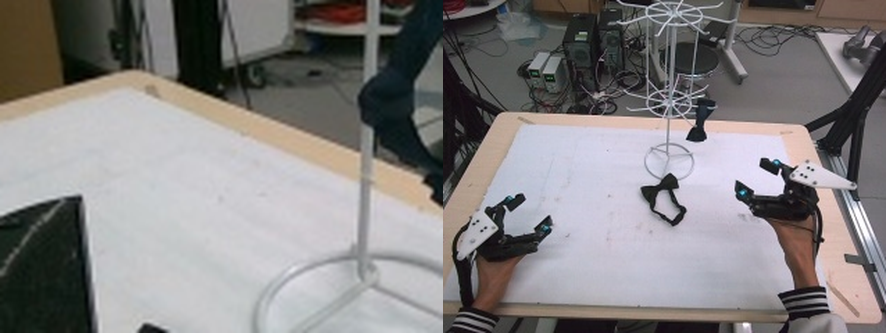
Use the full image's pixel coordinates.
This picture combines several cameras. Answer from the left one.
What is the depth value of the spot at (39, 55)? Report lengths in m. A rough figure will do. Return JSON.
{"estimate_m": 2.21}
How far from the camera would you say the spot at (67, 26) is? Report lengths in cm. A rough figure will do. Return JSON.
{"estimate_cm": 258}
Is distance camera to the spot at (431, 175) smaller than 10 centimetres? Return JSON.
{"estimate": false}
